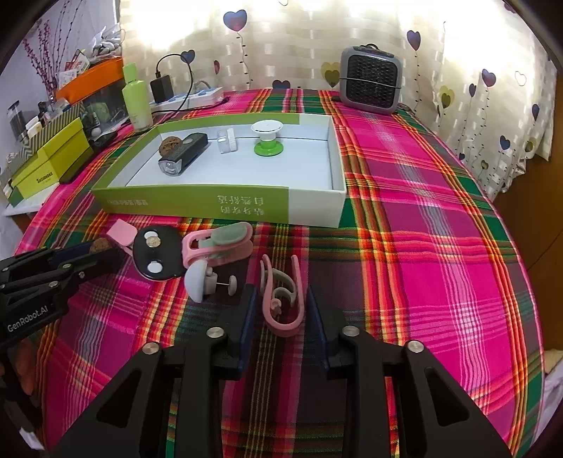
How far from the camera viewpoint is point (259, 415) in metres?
0.083

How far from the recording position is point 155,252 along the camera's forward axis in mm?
130

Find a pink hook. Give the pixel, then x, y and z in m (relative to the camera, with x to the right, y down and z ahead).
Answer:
(283, 299), at (0.002, 0.038, 0.126)

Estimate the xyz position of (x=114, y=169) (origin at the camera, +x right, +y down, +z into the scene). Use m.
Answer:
(-0.188, -0.076, 0.184)

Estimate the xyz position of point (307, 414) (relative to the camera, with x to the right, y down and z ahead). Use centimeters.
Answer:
(1.4, 9.1, 8.3)

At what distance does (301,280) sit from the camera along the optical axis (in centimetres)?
12.4

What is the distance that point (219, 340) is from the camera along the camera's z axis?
7.2 centimetres

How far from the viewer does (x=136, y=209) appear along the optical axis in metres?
0.169

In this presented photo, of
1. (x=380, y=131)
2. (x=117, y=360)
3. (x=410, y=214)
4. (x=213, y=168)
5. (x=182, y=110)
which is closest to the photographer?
(x=117, y=360)

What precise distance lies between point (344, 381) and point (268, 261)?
0.270 feet

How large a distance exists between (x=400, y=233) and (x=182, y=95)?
21.26 inches

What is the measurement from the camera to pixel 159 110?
377 millimetres

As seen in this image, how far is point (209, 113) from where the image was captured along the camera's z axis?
1.136ft

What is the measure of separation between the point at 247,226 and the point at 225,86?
538 millimetres

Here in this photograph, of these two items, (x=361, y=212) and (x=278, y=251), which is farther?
(x=361, y=212)

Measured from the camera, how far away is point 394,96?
0.296 m

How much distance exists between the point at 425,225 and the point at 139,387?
211 mm

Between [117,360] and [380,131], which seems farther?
[380,131]
